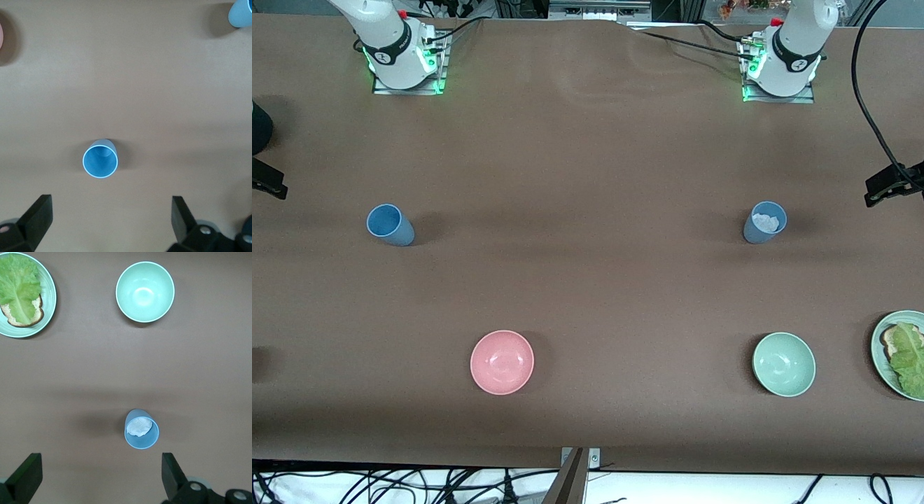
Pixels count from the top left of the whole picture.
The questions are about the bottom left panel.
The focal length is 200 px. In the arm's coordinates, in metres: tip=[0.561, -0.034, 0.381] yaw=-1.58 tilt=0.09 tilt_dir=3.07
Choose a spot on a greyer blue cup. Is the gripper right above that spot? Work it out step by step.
Greyer blue cup: at (141, 429)
Where the gripper would land: (112, 378)
Error right in the picture ≈ 0.074 m
Error up in the picture ≈ -0.132 m
Picture right, in the arm's axes = (cos(yaw), sin(yaw)) = (cos(-1.58), sin(-1.58)) = (-0.009, -1.000)
Picture up, in the arm's axes = (-sin(yaw), cos(yaw)) = (1.000, -0.009)
Move = error right × picture right + error up × picture up = 0.074 × (-0.009, -1.000) + (-0.132) × (1.000, -0.009) = (-0.133, -0.073) m
New position = tip + move = (0.561, -0.034) + (-0.133, -0.073) = (0.428, -0.107) m
Distance to move = √((-0.133)² + (-0.073)²) = 0.152 m
Lined up (within 0.02 m)? 0.152 ≥ 0.02, so no
